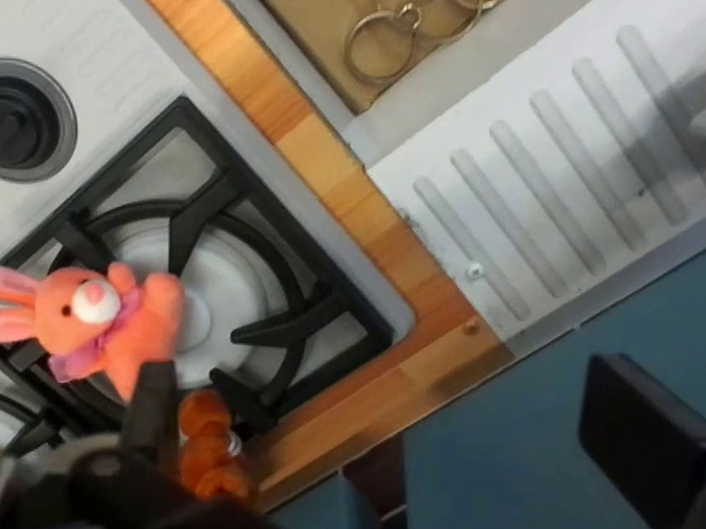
Which is closer to where the photo was taken from, point (445, 283) or the coral rabbit doll at (107, 321)?

coral rabbit doll at (107, 321)

Which is closer to where the photo was taken from, point (212, 133) or point (397, 334)?

point (212, 133)

Which is closer to where the photo was taken from, point (47, 213) or point (557, 317)?

point (47, 213)

